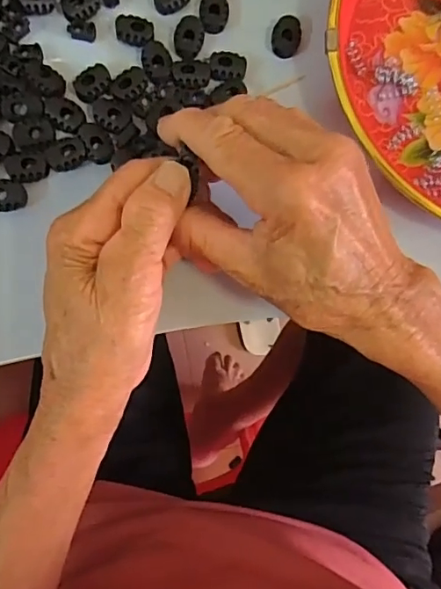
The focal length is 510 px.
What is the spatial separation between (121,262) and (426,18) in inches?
9.61

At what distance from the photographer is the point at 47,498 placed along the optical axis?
0.234m

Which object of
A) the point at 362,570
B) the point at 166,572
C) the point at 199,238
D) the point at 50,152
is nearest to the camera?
the point at 199,238

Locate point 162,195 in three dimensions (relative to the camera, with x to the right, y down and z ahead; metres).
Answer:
(-0.025, -0.042, 0.221)

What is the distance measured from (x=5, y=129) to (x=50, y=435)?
6.56 inches

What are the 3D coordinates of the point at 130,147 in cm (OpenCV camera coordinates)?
(-5.0, -8.1, 28.6)

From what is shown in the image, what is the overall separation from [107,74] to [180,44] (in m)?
0.045

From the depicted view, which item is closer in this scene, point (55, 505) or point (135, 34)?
point (55, 505)

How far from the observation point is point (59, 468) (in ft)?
0.758

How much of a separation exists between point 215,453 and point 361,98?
0.537 m

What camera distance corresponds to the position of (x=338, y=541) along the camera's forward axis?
0.388m

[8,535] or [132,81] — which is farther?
[132,81]

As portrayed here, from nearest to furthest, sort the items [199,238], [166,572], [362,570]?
[199,238]
[166,572]
[362,570]

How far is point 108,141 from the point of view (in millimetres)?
286

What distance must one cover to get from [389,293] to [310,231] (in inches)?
1.98

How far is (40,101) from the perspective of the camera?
11.12 inches

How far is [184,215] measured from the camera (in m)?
0.234

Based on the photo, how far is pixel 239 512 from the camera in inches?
15.22

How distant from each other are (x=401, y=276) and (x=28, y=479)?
7.45 inches

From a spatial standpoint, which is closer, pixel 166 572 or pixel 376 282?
pixel 376 282

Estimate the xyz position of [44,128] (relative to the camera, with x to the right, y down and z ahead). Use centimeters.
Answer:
(-9.6, -9.0, 28.1)

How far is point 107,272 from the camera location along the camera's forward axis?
214 mm

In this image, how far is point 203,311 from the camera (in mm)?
277
